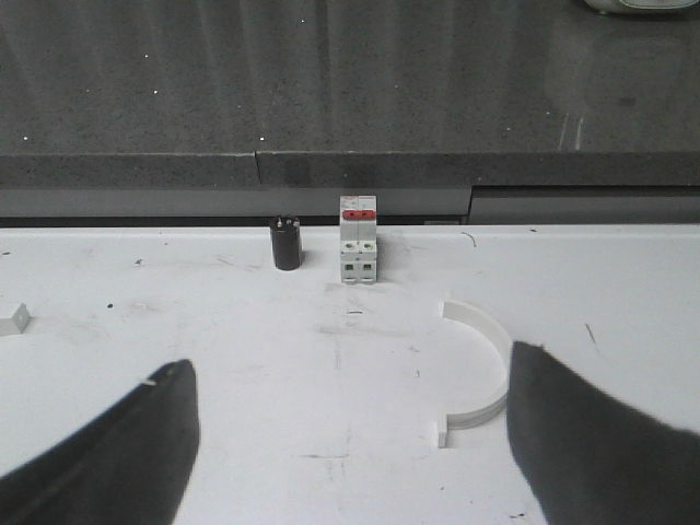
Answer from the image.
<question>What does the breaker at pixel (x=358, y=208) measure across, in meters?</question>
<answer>0.034 meters.</answer>
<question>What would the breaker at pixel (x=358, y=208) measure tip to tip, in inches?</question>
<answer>3.3 inches.</answer>
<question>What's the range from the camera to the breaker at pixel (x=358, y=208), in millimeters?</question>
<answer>510 millimeters.</answer>
